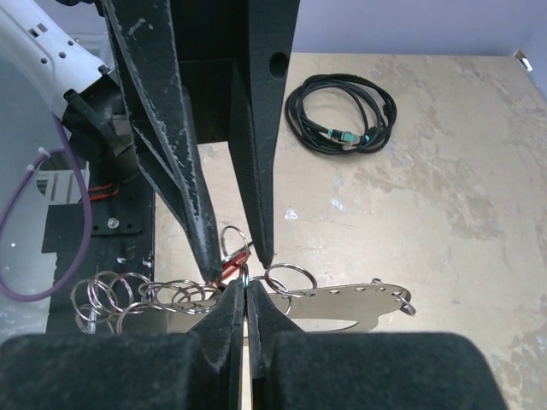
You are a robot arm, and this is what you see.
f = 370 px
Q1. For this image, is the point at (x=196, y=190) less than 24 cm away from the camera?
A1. Yes.

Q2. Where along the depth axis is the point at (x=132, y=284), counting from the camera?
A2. 41.9 cm.

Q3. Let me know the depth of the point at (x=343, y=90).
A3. 64.1 cm.

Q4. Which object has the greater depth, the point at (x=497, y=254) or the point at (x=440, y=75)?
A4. The point at (x=440, y=75).

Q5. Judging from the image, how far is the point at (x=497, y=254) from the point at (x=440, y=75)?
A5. 36.2 cm.

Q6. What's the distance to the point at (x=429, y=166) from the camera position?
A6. 58.8 cm.

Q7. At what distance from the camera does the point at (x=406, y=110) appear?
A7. 64.5 cm.

